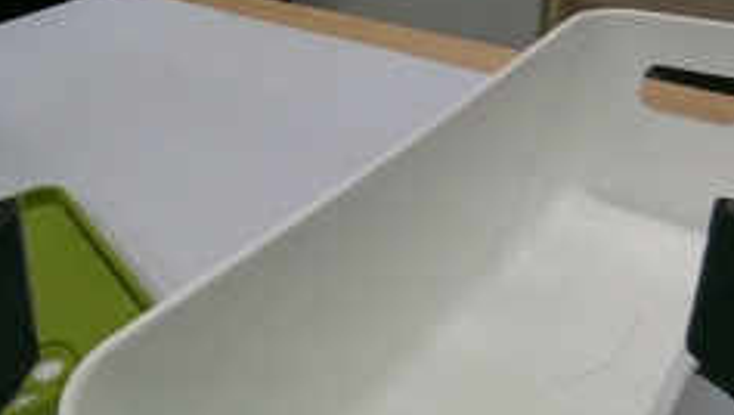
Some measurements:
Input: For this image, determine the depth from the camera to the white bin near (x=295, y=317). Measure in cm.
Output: 19.1
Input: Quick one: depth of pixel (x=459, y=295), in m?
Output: 0.277
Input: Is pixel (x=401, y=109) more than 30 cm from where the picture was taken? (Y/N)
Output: Y
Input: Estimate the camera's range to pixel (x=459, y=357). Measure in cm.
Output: 26.0
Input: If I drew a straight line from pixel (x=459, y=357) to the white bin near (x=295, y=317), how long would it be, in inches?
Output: 3.6
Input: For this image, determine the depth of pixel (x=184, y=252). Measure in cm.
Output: 31.7
